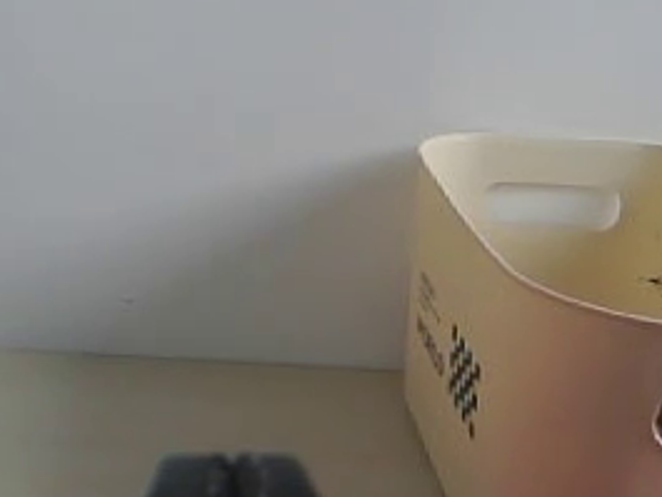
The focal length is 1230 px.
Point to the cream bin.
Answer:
(610, 450)

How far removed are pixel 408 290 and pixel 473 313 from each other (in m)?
0.158

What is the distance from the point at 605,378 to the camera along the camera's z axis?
0.447 m

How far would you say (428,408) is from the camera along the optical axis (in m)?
0.600

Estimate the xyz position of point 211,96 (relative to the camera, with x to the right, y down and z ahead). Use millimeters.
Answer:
(-61, -77, 616)

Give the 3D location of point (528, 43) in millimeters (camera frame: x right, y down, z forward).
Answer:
(98, -103, 624)

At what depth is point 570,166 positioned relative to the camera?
25.92 inches

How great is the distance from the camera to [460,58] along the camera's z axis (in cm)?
62.3

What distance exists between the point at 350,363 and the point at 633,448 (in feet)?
0.825

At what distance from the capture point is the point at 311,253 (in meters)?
0.658

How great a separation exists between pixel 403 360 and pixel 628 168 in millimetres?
159

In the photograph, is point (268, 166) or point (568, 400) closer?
point (568, 400)

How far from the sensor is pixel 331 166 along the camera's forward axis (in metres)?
0.639

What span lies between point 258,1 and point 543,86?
152 millimetres

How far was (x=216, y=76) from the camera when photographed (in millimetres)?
612

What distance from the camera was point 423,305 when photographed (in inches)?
23.63
